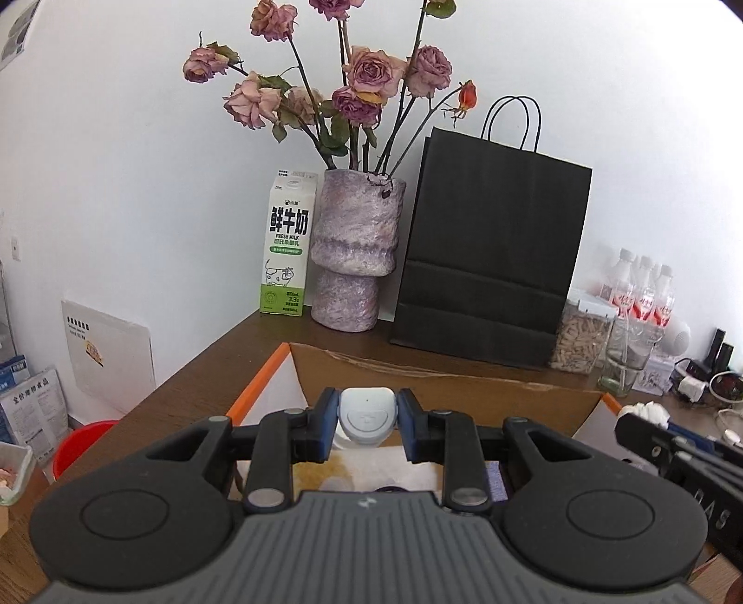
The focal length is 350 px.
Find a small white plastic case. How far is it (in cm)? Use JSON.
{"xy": [367, 411], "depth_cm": 12.4}
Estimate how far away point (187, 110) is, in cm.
57.0
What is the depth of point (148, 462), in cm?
6.2
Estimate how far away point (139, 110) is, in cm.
57.8
